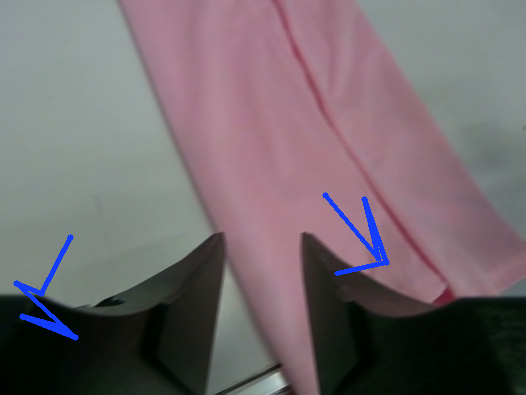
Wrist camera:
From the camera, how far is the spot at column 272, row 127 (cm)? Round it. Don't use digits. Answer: twenty-four centimetres
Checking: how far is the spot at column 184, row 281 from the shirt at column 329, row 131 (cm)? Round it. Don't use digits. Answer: nineteen centimetres
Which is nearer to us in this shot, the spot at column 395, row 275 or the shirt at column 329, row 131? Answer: the spot at column 395, row 275
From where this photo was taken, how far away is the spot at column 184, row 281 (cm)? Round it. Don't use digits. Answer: nine centimetres
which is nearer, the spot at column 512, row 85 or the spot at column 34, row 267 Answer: the spot at column 34, row 267
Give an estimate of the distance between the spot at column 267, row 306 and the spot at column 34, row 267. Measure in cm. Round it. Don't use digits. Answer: thirteen centimetres
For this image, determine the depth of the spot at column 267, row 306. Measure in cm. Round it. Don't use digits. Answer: nineteen centimetres
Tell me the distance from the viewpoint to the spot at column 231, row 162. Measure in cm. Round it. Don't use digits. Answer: twenty-two centimetres
